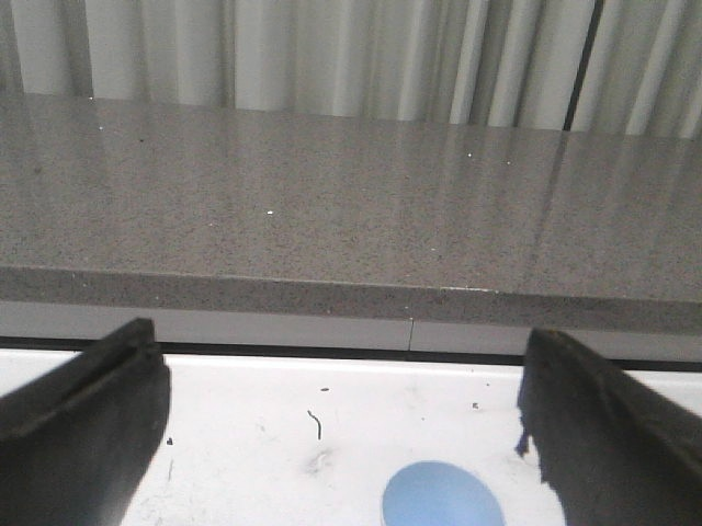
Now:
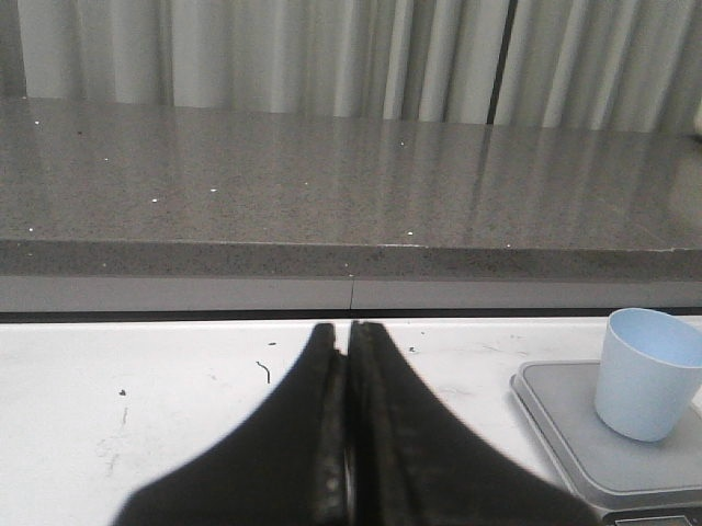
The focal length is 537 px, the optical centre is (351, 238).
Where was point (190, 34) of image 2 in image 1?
[253, 34]
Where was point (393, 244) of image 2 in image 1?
[459, 288]
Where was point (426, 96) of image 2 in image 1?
[497, 99]
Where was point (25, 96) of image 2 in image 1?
[92, 97]
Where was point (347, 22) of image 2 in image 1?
[416, 21]
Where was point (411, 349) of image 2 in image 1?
[475, 404]
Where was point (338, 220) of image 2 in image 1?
[399, 254]
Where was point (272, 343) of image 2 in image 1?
[325, 389]
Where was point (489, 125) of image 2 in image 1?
[566, 132]
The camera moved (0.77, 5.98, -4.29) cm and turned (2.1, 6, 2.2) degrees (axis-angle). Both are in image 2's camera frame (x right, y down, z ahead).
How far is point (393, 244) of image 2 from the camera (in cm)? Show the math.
Match in image 1: (459, 288)
Lens distortion: small
Without the rotation = (459, 288) rotated by (-2.1, -6, -2.2) degrees = (404, 304)
Parallax in y = 304 - 244 = 60 px
Pixels from centre = 304 - 238 = 66 px
Depth = (focal length * move down - pixels from centre * move ahead) / parallax = (537 * 5.98 - 66 * (-4.29)) / 60 = (3211.26 - (-283.14)) / 60 = 3494.4 / 60 = 58.2 cm
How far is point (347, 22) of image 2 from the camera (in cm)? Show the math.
Match in image 1: (416, 21)
Lens distortion: small
Without the rotation = (416, 21) rotated by (-2.1, -6, -2.2) degrees = (351, 44)
Parallax in y = 44 - 22 = 22 px
Pixels from centre = 44 - 238 = -194 px
Depth = (focal length * move down - pixels from centre * move ahead) / parallax = (537 * 5.98 - (-194) * (-4.29)) / 22 = (3211.26 - 832.26) / 22 = 2379 / 22 = 108.1 cm
